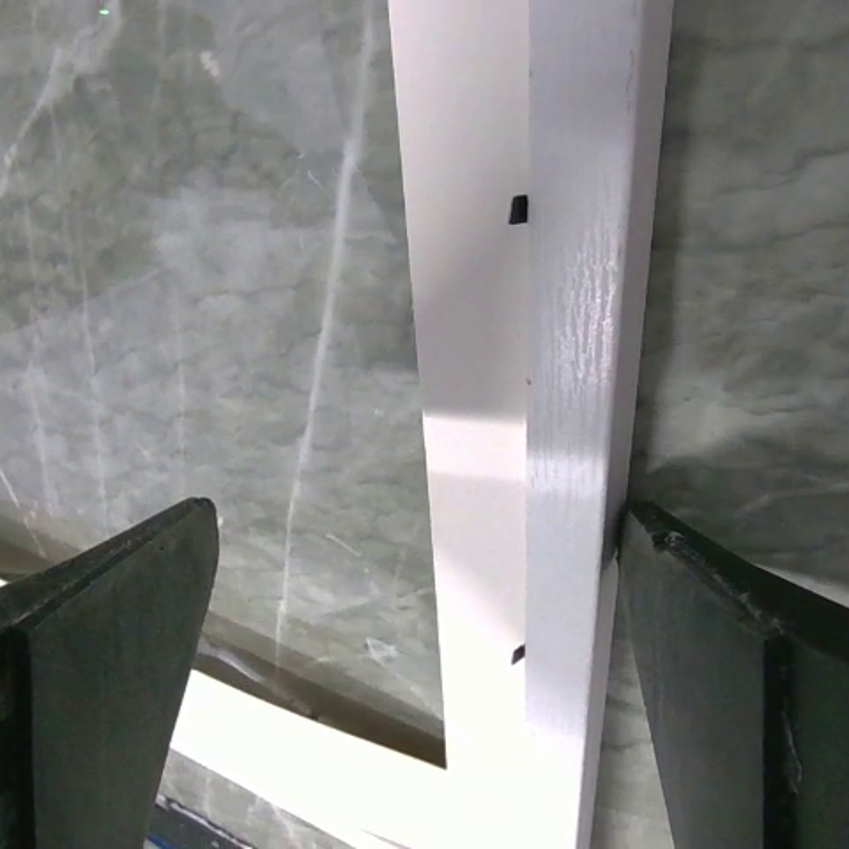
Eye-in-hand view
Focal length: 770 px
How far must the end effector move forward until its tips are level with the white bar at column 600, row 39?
2.6 cm
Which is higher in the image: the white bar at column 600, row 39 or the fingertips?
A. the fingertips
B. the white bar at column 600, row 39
B
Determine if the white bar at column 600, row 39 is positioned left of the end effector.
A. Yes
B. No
B
